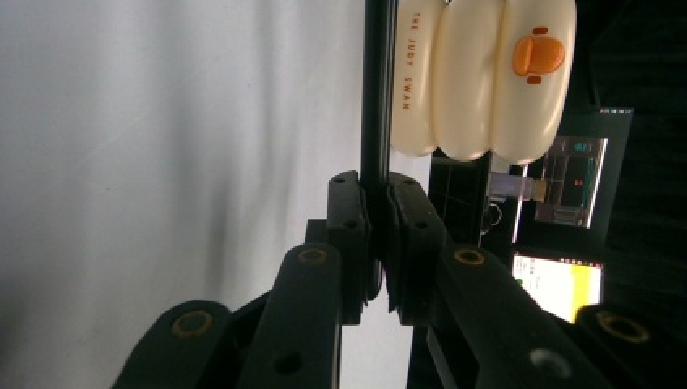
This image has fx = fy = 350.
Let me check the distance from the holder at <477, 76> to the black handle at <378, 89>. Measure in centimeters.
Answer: About 11 cm
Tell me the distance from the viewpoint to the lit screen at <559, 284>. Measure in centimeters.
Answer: About 142 cm
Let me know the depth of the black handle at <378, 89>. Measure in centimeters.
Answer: About 9 cm
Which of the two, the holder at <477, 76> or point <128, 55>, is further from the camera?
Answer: The holder at <477, 76>
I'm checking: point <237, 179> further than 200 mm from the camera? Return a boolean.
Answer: False
